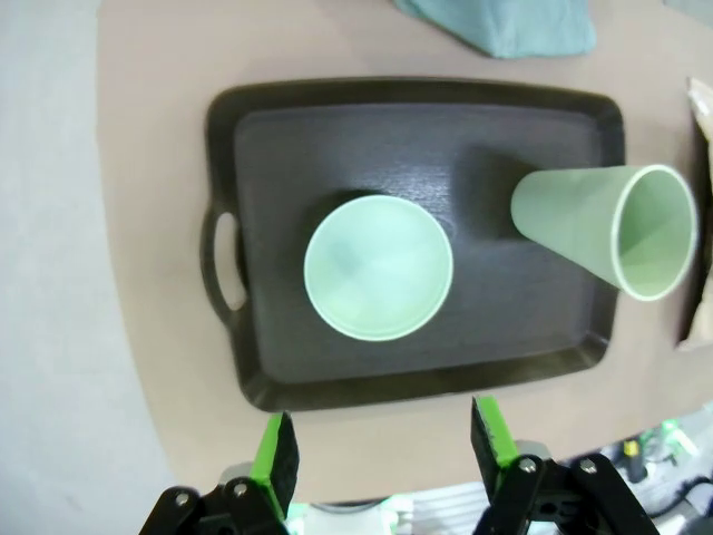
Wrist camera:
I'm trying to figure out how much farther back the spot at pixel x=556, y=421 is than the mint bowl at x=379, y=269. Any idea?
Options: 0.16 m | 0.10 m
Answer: 0.16 m
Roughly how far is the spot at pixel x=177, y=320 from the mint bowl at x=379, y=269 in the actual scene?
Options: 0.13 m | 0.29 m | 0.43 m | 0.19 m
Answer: 0.19 m
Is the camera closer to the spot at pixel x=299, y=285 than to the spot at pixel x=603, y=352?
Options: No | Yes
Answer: Yes
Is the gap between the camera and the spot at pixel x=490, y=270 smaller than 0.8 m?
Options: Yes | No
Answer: Yes
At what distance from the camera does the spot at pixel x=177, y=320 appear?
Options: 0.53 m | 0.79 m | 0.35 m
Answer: 0.35 m
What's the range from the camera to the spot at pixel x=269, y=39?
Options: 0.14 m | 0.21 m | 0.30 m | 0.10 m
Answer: 0.30 m
